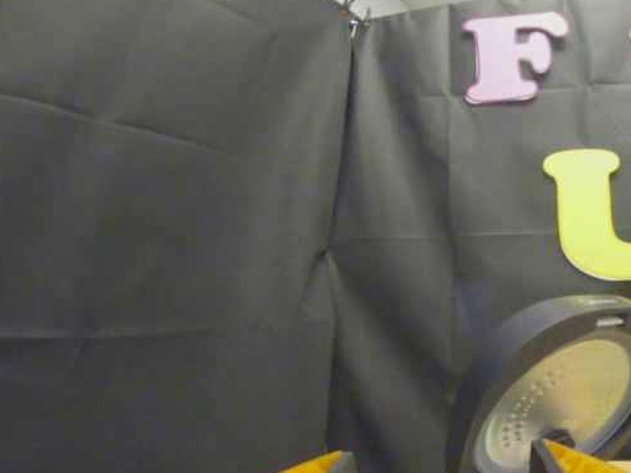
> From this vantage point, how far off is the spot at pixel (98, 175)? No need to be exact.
63cm.
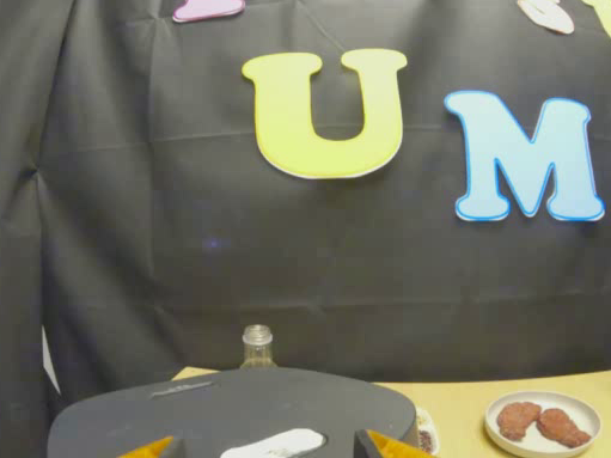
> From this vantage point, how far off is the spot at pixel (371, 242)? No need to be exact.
75cm.
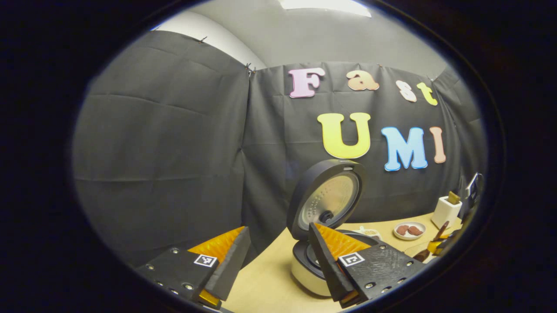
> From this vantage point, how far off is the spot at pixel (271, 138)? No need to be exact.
93cm.
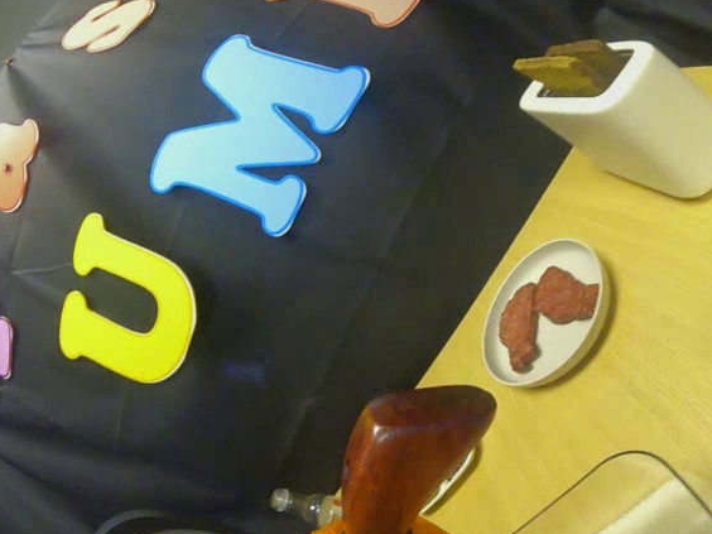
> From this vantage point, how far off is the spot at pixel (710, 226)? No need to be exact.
29cm.
